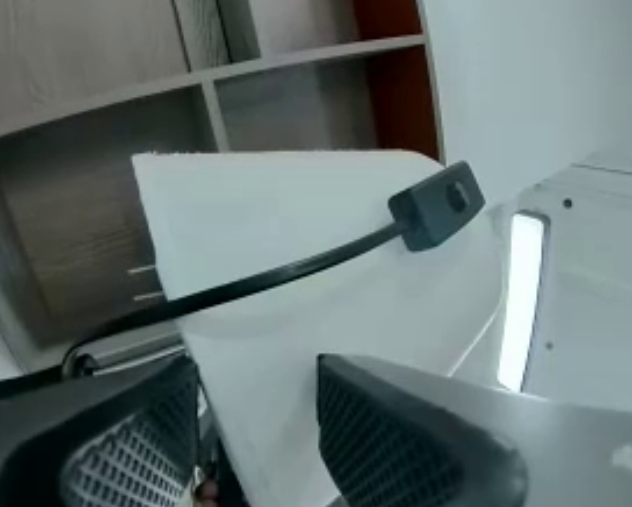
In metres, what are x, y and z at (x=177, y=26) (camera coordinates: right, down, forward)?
(-0.169, -0.284, 0.361)

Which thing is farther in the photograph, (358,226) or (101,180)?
(101,180)

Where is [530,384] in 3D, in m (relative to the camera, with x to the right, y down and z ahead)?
(1.677, 1.050, 2.586)

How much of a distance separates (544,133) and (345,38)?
0.591m

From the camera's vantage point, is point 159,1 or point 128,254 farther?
point 128,254

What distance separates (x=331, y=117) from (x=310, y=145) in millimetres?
55

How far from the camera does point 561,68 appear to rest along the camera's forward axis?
734 mm

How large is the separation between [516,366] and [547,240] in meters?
0.861

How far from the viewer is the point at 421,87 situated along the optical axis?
426 millimetres

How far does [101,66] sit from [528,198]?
2387mm

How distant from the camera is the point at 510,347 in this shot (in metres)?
2.083

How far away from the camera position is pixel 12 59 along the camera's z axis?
285 mm

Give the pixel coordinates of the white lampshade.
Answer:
[273, 301]

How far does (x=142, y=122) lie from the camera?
0.386 metres

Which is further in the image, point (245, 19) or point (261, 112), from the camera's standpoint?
point (261, 112)

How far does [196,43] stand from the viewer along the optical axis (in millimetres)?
374

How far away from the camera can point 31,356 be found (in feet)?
1.057

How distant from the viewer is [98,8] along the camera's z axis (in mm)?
310
